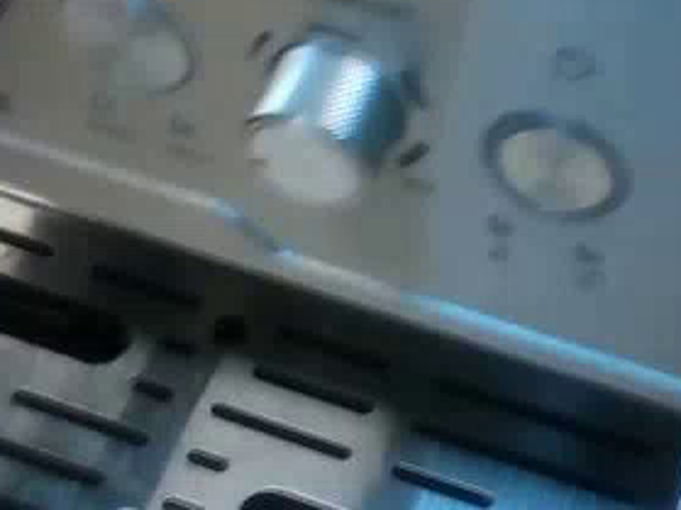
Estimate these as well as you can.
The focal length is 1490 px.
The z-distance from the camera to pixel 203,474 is 42 centimetres.
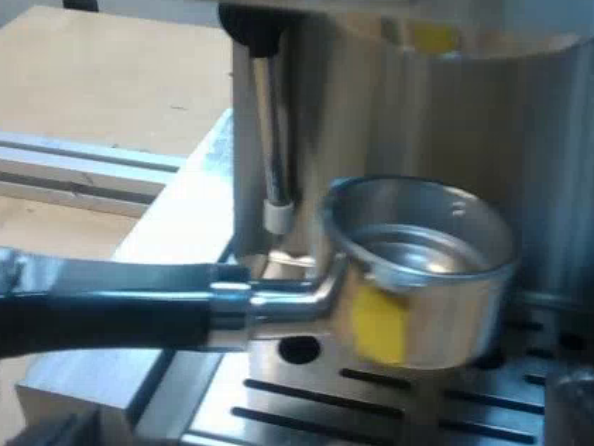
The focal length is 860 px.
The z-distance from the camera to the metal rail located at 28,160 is 54 centimetres.
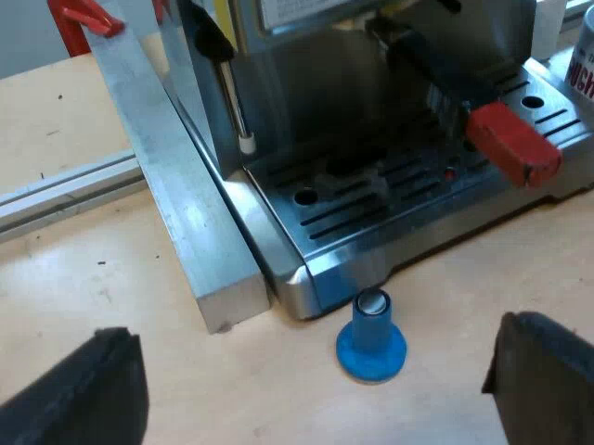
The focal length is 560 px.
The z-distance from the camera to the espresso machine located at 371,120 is 50 centimetres.
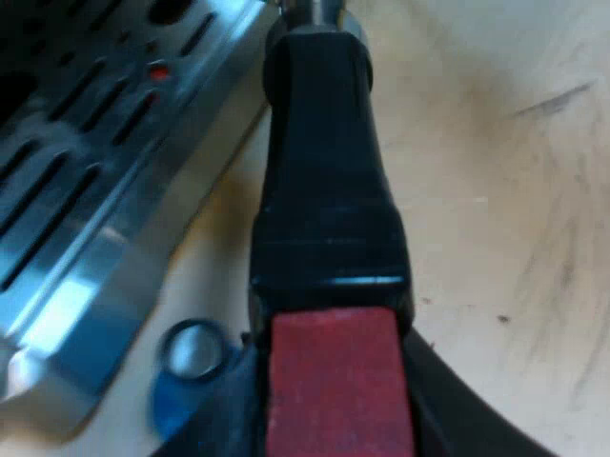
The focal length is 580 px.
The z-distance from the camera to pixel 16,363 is 20 centimetres.
